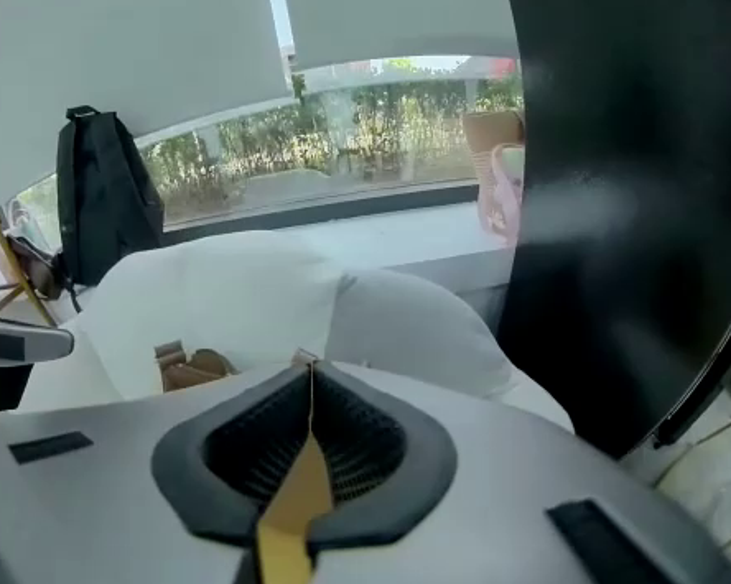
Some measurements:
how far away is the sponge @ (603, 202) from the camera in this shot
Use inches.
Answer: I don't see the sponge anywhere in the frame.
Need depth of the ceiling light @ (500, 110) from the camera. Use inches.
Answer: I can't find the ceiling light in this picture.
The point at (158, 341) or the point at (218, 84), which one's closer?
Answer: The point at (158, 341).
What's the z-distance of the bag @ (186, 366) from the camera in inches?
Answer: Approx. 10.1 inches.
